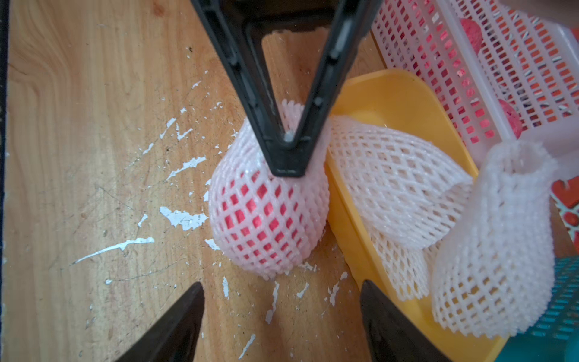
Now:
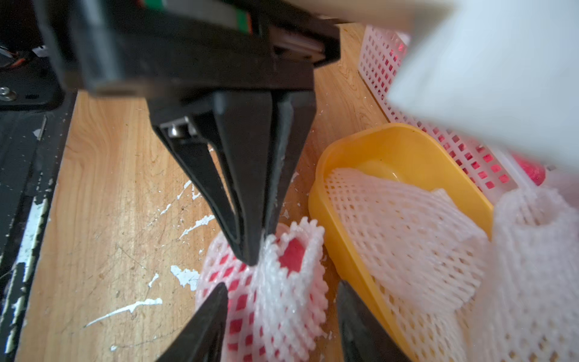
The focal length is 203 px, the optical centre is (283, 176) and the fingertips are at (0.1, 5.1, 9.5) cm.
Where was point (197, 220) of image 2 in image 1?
[184, 162]
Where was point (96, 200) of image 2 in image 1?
[62, 134]
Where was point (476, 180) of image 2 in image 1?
[463, 134]
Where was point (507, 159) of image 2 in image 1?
[497, 113]
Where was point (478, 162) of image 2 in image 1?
[468, 116]
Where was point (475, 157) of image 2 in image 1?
[467, 111]
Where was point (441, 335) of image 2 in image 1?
[410, 266]
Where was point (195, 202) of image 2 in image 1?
[181, 143]
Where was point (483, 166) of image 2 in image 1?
[472, 121]
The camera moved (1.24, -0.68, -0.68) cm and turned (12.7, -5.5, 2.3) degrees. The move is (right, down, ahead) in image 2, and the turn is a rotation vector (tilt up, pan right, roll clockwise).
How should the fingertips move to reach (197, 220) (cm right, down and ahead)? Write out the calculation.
Same point in image 1: (184, 162)
Lens distortion: small
Corrected for the turn = (184, 162) rotated by (-12.7, 5.5, -2.3) degrees = (207, 210)
Shift in x = 207 - 197 = 10 px
Pixels from centre = 207 - 283 = -76 px
Depth = (focal length · move right - pixels from centre · move ahead) / shift = (203 · 1.24 - (-76) · (-0.68)) / 10 = (251.72 - 51.68) / 10 = 200.04 / 10 = 20.0 cm
Right of the camera ≈ -8.5 cm
Down from the camera ≈ 4.1 cm
Offset = (right, down, depth) - fingertips = (-8.5, 4.1, 20.0) - (0.1, 5.1, 9.5) = (-8.6, -1.0, 10.5) cm
Would the fingertips close on that exact spot? no
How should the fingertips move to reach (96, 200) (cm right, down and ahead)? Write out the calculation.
Same point in image 1: (62, 134)
Lens distortion: small, but non-square pixels can throw off triangulation
Depth ≈ 19.2 cm
Right of the camera ≈ -17.8 cm
Down from the camera ≈ 2.1 cm
Offset = (right, down, depth) - fingertips = (-17.8, 2.1, 19.2) - (0.1, 5.1, 9.5) = (-17.9, -3.0, 9.7) cm
Would the fingertips close on that exact spot? no
